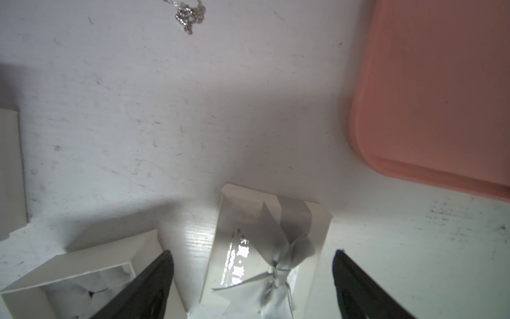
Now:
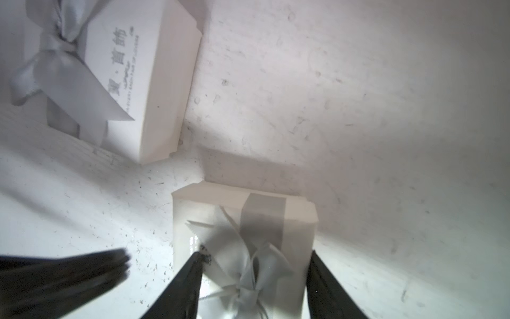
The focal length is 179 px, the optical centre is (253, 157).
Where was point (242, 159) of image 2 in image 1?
[98, 210]
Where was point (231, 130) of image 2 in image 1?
[78, 188]
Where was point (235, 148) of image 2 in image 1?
[88, 203]
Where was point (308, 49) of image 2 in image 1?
[123, 104]
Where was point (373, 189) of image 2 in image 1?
[216, 198]
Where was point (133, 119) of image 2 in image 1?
out of view
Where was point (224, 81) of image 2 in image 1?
[56, 147]
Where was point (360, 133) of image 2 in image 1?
[189, 158]
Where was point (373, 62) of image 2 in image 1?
[178, 103]
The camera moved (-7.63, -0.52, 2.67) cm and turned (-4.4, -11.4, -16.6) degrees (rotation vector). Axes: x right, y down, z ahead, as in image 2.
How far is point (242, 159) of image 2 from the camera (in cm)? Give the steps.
Same point in image 1: (98, 210)
Lens distortion: small
With the camera's turn undone = (98, 210) rotated by (4.4, 11.4, 16.6) degrees = (147, 155)
Shift in x = 147 - 242 = -95 px
Pixels from centre = 147 - 253 = -106 px
Depth = (focal length * move right - pixels from centre * move ahead) / shift = (179 * (-7.63) - (-106) * 2.67) / (-95) = (-1365.77 - (-283.02)) / (-95) = -1082.75 / (-95) = 11.4 cm
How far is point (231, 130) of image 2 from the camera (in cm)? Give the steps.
Same point in image 1: (78, 188)
Lens distortion: small
With the camera's turn undone = (78, 188) rotated by (4.4, 11.4, 16.6) degrees = (137, 132)
Shift in x = 137 - 231 = -94 px
Pixels from centre = 137 - 253 = -116 px
Depth = (focal length * move right - pixels from centre * move ahead) / shift = (179 * (-7.63) - (-116) * 2.67) / (-94) = (-1365.77 - (-309.72)) / (-94) = -1056.05 / (-94) = 11.2 cm
